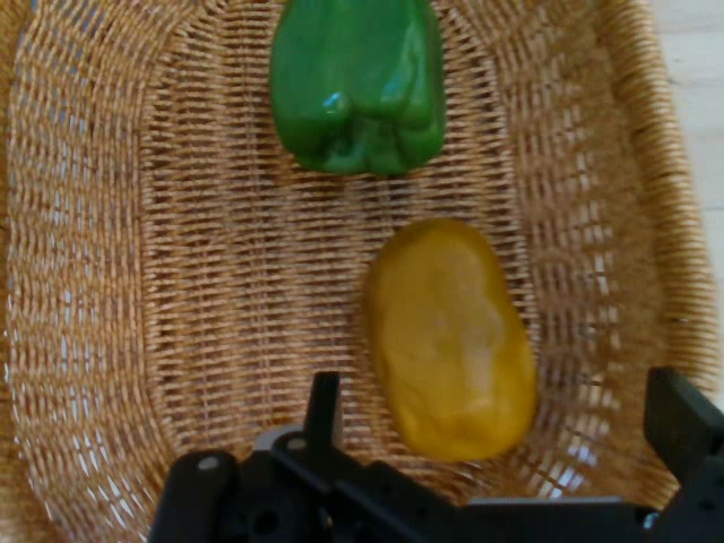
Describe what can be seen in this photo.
A woven tan basket holds a shiny green bell pepper and a smooth, yellow-brown object that looks like a potato. Parts of a black gripper show along the bottom and right edge. A pale surface is visible outside the basket on the right.

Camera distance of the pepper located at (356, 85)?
~25.6 cm.

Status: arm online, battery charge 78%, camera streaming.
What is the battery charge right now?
78%

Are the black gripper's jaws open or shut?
Open

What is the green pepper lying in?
A woven basket

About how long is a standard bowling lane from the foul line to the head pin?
It is about 60 feet, or roughly 18 metres, long.

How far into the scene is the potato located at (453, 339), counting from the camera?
~24.2 cm.

